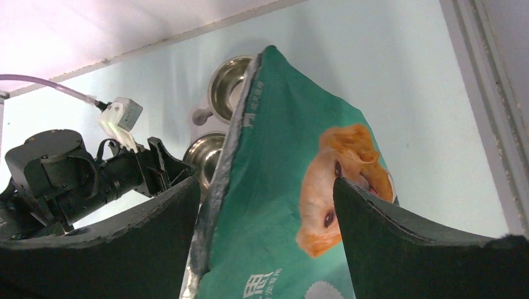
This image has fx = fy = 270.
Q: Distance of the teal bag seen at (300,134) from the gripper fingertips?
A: approx. 49 millimeters
